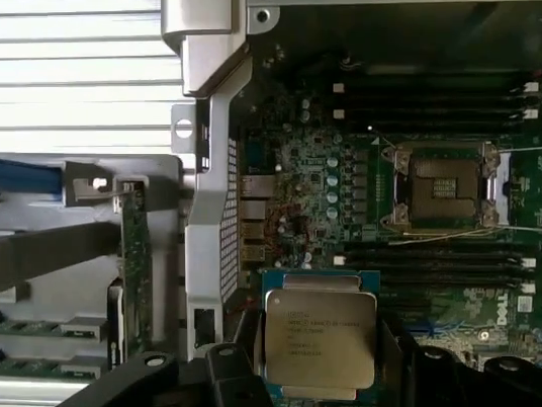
Of the socket seen at 442,188 and the cpu seen at 321,338, which has the smaller depth? -> The cpu
Is the point at 56,312 farther from the camera than the point at 505,149, or is it the other way around? -> The point at 56,312
How far away does the point at 159,238 sit from the point where this was shot? Round it. -> 36 centimetres
How far does the camera sit from the point at 369,109? Round it. -> 32 centimetres
Could you work out the distance between the cpu seen at 321,338 and the socket seen at 442,188? Round it. -> 22 centimetres
Order the point at 487,278 and the point at 4,115 by distance to the camera: which is closest? -> The point at 487,278
Please report the distance between the lens and the point at 524,282. Round it. -> 30 centimetres
What's the 3D distance the point at 369,109 to the point at 159,238? Round it. -> 21 centimetres
